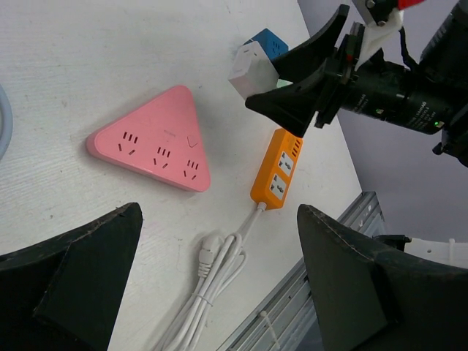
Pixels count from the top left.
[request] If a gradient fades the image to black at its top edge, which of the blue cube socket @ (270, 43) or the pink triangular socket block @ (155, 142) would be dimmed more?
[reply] the blue cube socket
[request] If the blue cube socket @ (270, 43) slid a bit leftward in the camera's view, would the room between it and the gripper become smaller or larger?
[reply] smaller
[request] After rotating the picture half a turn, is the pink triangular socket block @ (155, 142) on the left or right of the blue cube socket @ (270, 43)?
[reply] right
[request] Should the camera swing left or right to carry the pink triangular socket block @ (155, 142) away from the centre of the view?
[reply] right
